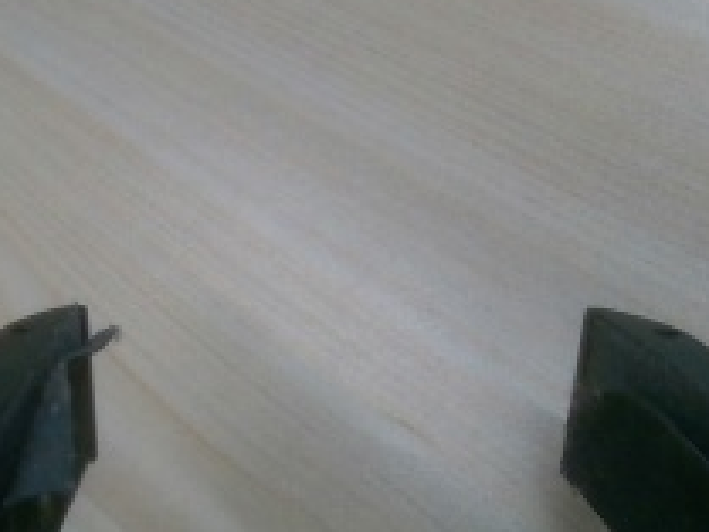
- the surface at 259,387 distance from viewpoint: 132 mm
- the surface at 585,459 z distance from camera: 92 mm
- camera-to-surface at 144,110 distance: 165 mm
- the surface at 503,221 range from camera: 143 mm
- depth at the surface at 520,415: 126 mm
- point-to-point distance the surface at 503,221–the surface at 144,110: 83 mm
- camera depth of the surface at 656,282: 134 mm
